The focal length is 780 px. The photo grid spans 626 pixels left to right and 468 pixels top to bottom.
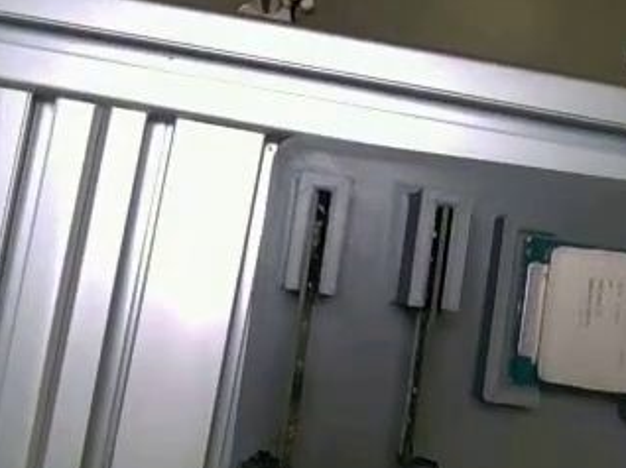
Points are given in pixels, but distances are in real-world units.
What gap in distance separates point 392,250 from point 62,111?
117mm

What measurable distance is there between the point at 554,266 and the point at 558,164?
3.9cm

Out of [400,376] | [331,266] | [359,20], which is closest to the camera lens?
[331,266]

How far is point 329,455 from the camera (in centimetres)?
24.2

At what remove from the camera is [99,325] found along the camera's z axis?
247mm

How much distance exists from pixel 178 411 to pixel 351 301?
0.217 ft

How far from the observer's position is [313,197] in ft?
0.73

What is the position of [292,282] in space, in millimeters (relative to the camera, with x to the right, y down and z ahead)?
(-6, 14, 226)

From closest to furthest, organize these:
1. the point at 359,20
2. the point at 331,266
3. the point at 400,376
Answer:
the point at 331,266 → the point at 400,376 → the point at 359,20

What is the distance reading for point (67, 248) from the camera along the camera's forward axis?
9.77 inches

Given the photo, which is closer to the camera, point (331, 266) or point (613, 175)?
point (331, 266)

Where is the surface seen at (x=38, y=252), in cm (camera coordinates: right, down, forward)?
(-8.9, 0.6, 24.7)

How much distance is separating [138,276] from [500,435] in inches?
4.97

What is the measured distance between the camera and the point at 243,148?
254mm

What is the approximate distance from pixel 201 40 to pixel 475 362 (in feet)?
0.45

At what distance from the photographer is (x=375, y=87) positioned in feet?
0.85

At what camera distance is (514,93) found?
260 mm

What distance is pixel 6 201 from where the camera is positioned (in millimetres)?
248

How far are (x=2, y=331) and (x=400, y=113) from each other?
0.15 metres

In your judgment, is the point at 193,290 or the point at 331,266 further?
the point at 193,290

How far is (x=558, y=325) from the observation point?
0.776 ft

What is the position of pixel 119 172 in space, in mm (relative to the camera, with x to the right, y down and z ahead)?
(-64, -20, 251)
